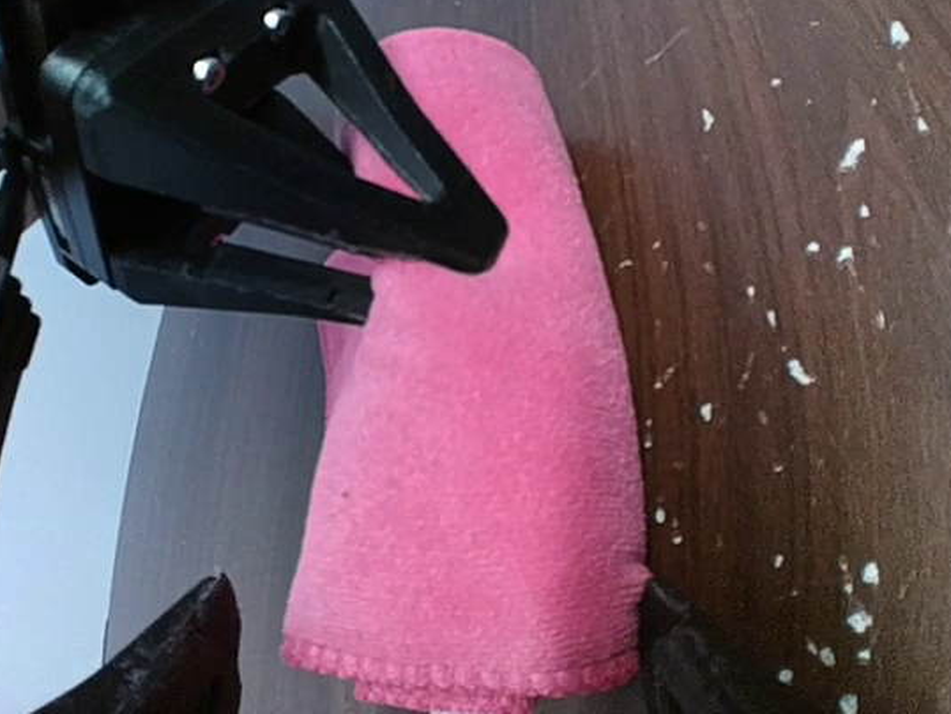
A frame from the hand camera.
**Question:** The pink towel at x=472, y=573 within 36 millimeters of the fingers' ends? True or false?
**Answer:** true

